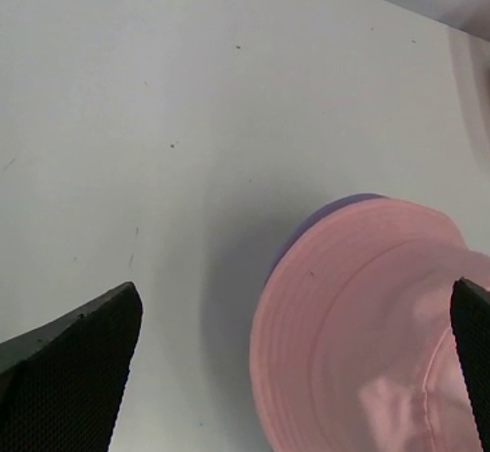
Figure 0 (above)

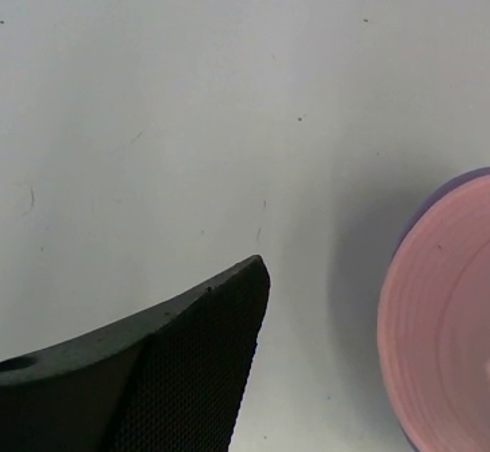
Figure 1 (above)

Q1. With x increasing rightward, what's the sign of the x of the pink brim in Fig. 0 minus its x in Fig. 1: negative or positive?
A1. negative

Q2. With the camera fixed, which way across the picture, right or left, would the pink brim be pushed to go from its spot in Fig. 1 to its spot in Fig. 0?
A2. left

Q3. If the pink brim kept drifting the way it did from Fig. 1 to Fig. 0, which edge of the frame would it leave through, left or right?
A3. left

